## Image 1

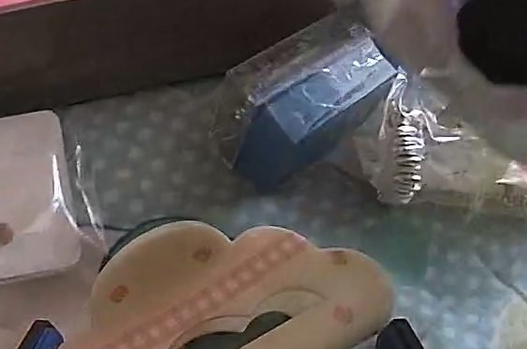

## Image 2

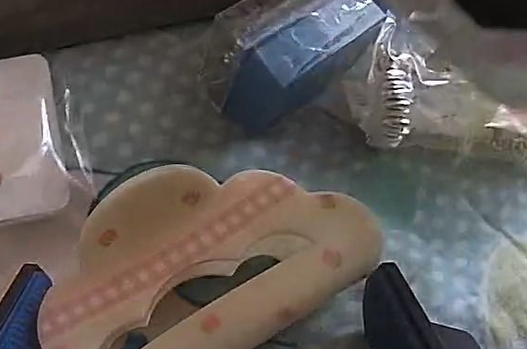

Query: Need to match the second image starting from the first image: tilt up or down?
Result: down
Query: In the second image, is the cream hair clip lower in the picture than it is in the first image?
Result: no
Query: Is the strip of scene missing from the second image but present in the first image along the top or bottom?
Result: top
